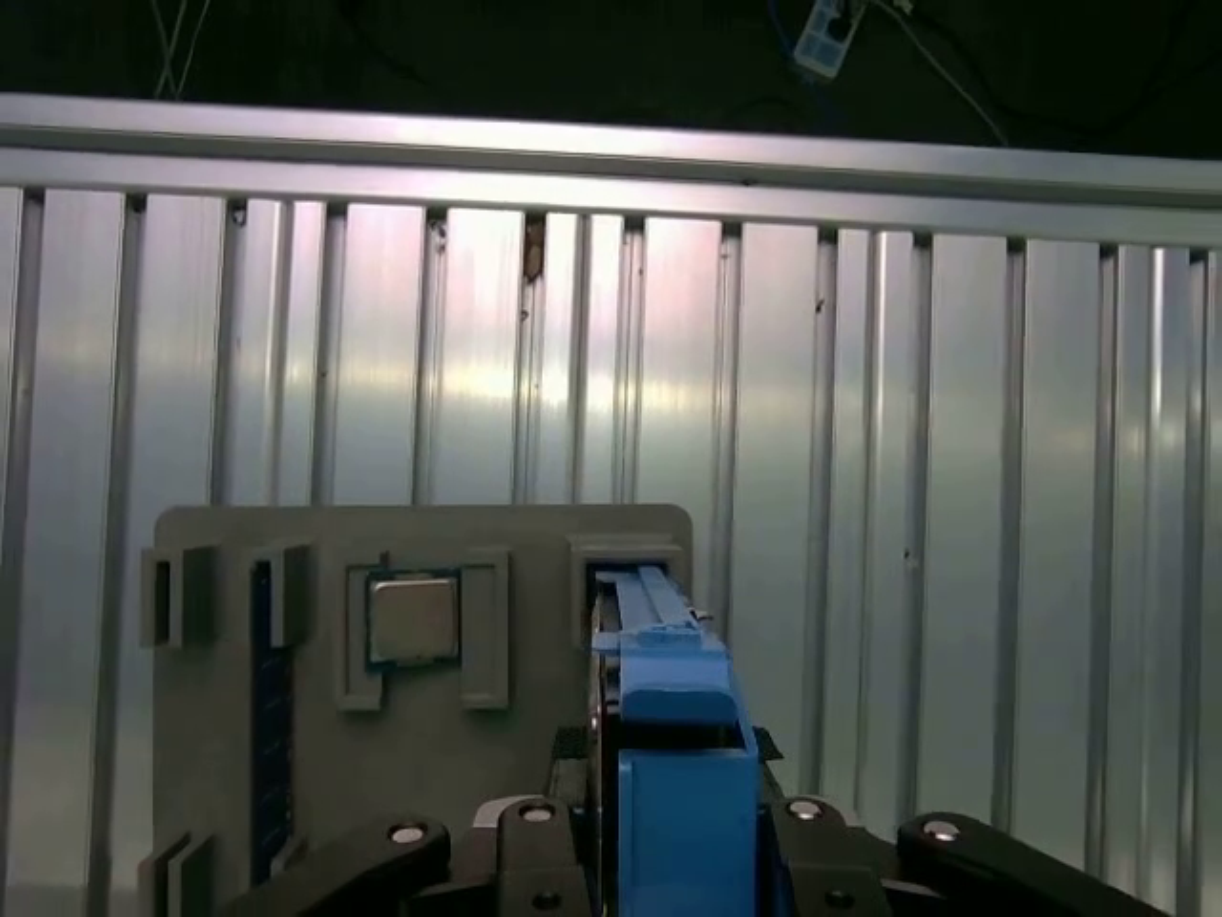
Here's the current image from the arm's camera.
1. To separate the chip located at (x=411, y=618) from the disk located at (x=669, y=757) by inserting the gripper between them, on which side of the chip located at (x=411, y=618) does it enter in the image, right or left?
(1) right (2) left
1
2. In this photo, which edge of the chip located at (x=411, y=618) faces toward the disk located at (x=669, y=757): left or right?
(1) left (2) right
2
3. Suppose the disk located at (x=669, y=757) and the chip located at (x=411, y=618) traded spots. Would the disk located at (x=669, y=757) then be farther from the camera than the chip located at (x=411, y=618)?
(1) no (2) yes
2
